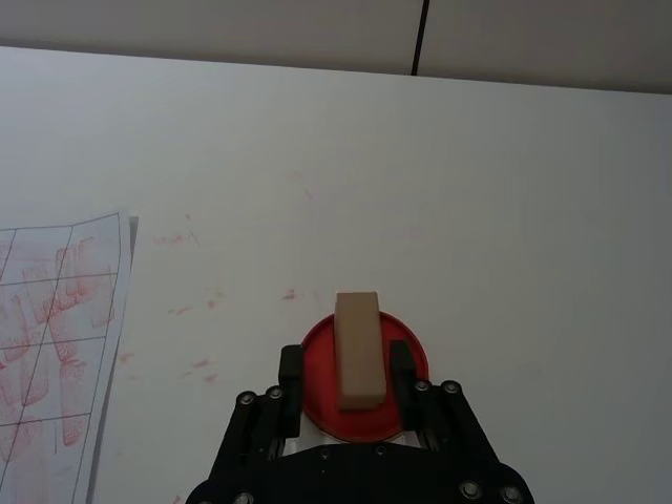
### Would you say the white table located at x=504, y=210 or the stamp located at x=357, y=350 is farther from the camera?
The white table

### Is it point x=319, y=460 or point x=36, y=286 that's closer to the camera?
Point x=319, y=460

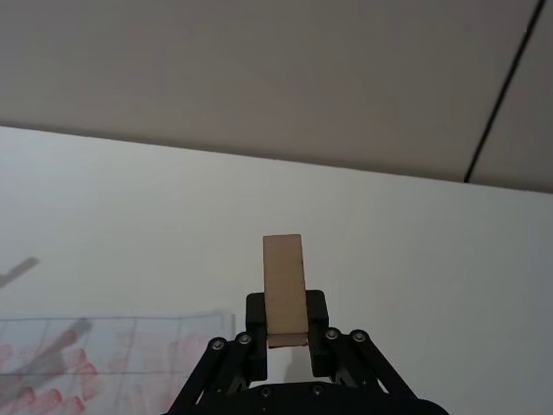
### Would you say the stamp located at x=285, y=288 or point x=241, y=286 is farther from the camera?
Point x=241, y=286

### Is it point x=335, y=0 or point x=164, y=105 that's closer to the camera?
Point x=335, y=0

